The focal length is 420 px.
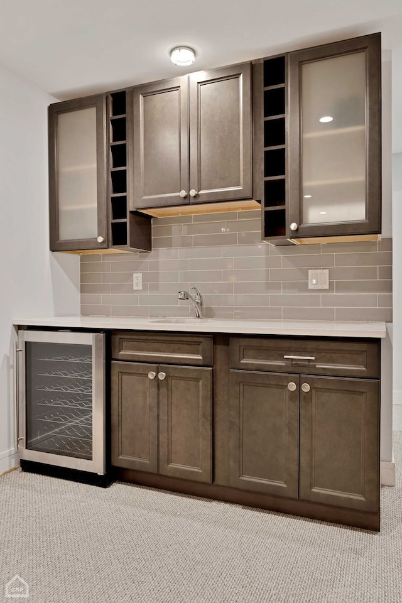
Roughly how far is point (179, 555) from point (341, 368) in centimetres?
106

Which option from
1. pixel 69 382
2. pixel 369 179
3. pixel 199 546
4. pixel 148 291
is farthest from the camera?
pixel 148 291

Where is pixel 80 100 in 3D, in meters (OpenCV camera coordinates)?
(-0.81, -1.34, 2.79)

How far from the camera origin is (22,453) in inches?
101

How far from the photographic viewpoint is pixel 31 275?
2.77 meters

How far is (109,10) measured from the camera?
6.62 ft

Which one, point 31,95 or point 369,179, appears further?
point 31,95

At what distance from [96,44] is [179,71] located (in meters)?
0.53

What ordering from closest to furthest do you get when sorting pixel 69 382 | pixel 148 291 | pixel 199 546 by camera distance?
1. pixel 199 546
2. pixel 69 382
3. pixel 148 291

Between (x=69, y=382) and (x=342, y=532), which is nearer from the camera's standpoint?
(x=342, y=532)

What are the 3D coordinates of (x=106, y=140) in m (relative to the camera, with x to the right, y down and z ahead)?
(-0.62, -1.05, 2.73)

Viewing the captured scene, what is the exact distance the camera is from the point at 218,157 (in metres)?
2.44

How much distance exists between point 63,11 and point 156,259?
4.89 feet

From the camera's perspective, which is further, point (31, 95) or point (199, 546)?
point (31, 95)

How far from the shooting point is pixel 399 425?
3.34m

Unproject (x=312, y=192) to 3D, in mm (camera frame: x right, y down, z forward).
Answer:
(603, -589, 2266)

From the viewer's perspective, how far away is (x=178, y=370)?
87.1 inches

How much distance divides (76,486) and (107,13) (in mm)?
2485

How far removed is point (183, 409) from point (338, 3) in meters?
2.11

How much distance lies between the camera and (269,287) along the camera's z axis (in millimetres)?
2668

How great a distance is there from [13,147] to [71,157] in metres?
0.37

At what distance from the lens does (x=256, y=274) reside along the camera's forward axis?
2.70 metres

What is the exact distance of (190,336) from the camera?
2193 mm
